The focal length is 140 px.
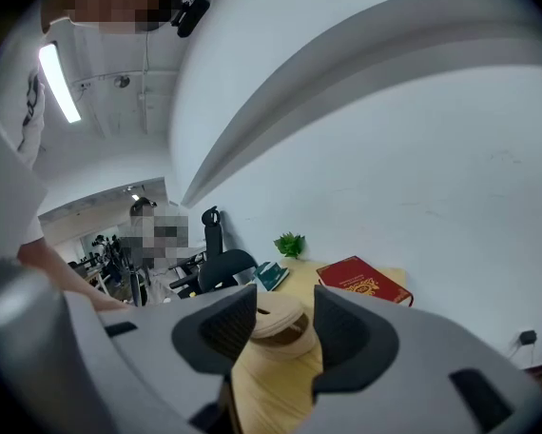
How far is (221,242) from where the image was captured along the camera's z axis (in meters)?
1.201

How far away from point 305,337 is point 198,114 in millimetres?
1432

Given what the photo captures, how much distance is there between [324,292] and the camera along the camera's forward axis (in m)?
0.089

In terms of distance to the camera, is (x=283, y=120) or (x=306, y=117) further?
(x=283, y=120)

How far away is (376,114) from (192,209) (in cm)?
296.0

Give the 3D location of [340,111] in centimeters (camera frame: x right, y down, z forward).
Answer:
(24.1, -37.4, 40.6)

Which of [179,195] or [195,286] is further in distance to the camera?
[179,195]

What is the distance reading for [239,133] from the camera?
0.770 metres

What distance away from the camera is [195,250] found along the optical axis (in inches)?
69.65

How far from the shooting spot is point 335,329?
7.1 centimetres

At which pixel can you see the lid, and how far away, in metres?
(279, 314), 0.262 metres

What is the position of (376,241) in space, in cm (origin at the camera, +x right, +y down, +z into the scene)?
(37.7, 8.9, 43.8)

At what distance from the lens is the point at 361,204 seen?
45.0 cm

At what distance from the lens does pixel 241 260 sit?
113.9cm

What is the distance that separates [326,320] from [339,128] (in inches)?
22.04

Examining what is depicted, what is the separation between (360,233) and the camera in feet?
1.566

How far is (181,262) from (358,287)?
1675mm

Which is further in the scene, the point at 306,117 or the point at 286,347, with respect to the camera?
the point at 306,117
